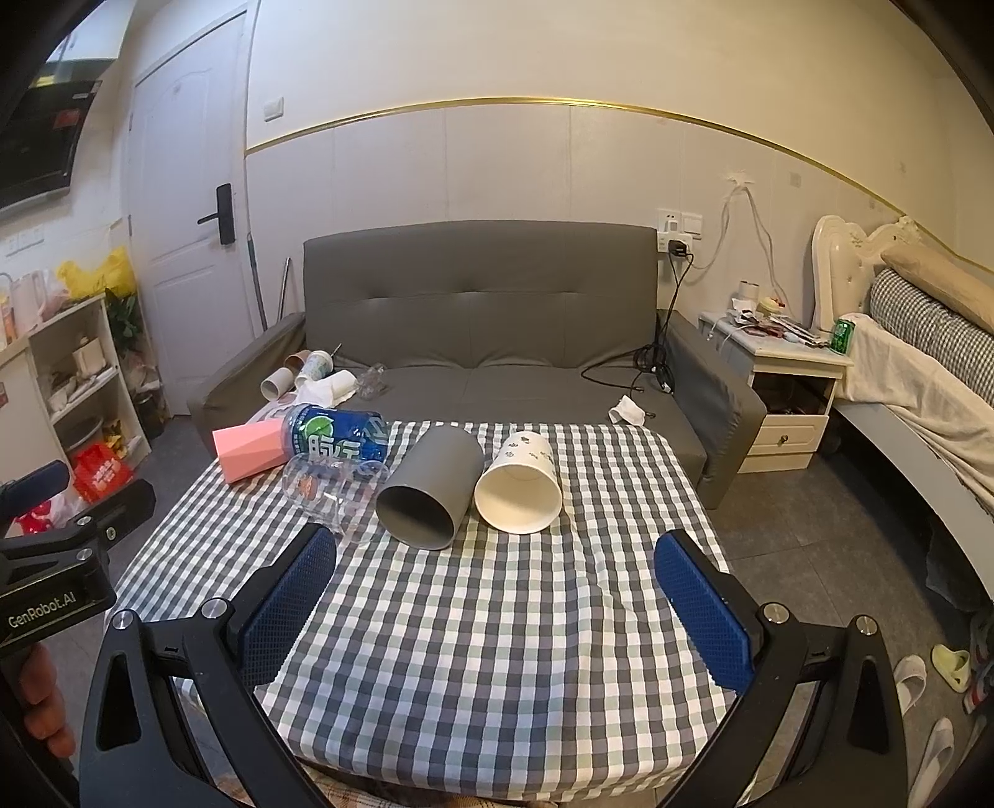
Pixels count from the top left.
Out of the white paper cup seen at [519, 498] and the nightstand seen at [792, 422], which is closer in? The white paper cup
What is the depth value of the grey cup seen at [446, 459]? 0.309 meters
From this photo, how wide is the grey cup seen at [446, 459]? 0.064 meters
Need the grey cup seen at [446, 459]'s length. 0.111 meters
